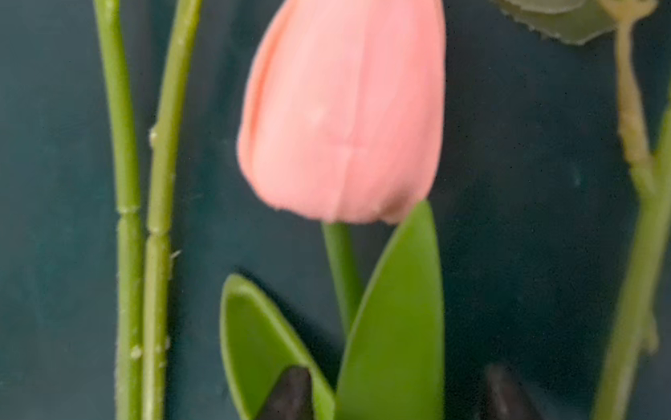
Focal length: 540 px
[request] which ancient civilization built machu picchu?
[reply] the inca built machu picchu in the 15th century.
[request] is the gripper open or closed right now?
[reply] it looks open, since its two dark fingertips are well apart.
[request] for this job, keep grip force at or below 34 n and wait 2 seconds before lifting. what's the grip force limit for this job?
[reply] the grip force limit is 34 n.
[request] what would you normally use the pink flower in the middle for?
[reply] it's normally used as decoration, like in a vase or a bouquet.
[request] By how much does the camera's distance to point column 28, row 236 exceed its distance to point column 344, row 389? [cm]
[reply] 6
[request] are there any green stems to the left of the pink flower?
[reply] yes, there are two green stems on the left side.
